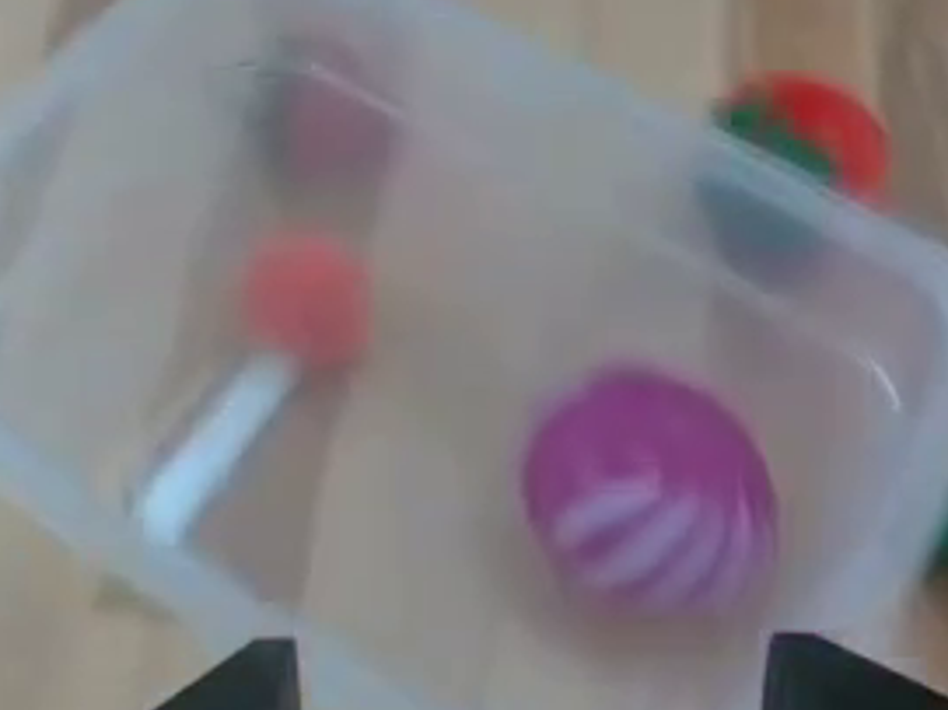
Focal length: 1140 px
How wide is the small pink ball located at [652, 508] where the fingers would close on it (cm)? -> 4.8 centimetres
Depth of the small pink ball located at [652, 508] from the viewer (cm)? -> 21.2 centimetres
